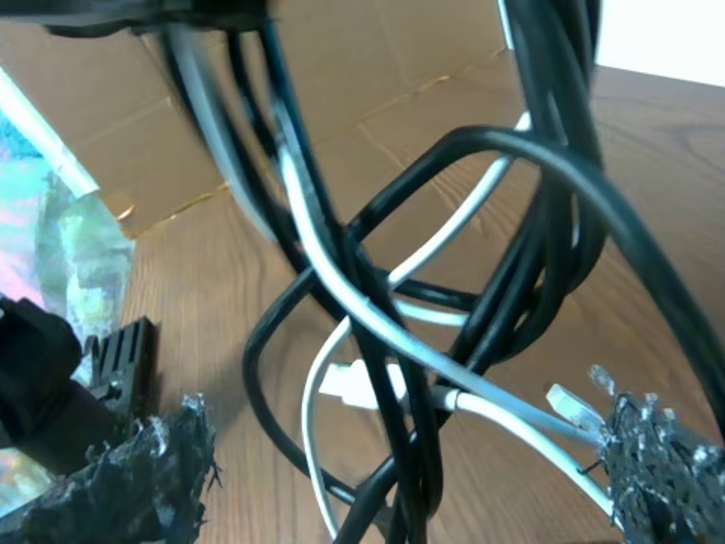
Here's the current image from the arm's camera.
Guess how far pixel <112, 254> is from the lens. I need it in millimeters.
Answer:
About 948 millimeters.
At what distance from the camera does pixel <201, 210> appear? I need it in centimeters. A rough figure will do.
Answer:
About 89 centimeters.
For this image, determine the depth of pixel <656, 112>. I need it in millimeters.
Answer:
About 559 millimeters.
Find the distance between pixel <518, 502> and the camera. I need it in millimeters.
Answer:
About 286 millimeters.
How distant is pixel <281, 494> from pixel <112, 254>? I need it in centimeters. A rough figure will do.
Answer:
About 74 centimeters.
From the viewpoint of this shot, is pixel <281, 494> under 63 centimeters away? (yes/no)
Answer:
Yes.
